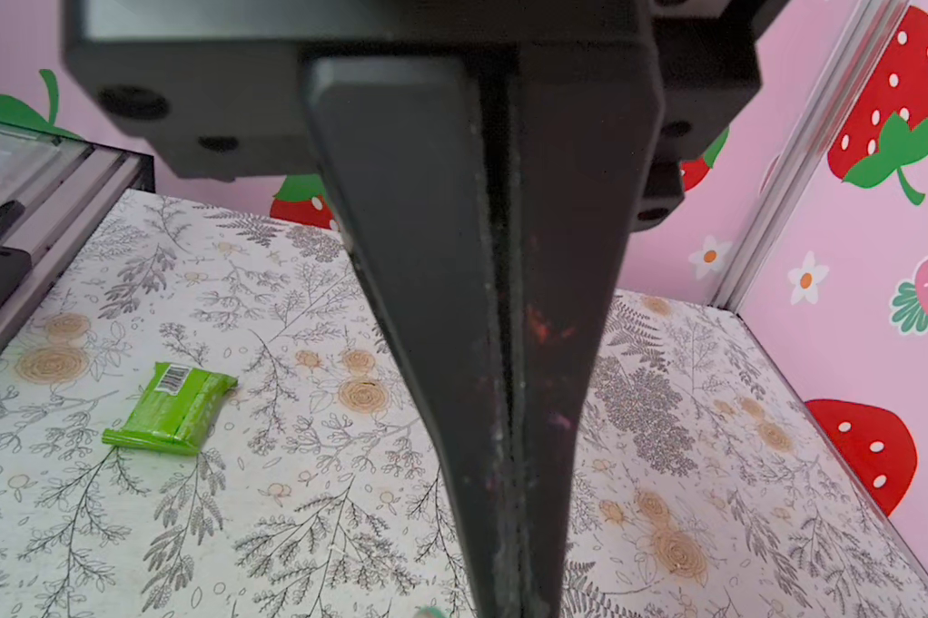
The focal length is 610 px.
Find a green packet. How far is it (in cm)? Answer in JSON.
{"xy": [171, 421], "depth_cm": 38.7}
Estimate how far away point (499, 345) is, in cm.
8.1
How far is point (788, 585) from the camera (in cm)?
46.5
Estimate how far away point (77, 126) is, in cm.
62.3
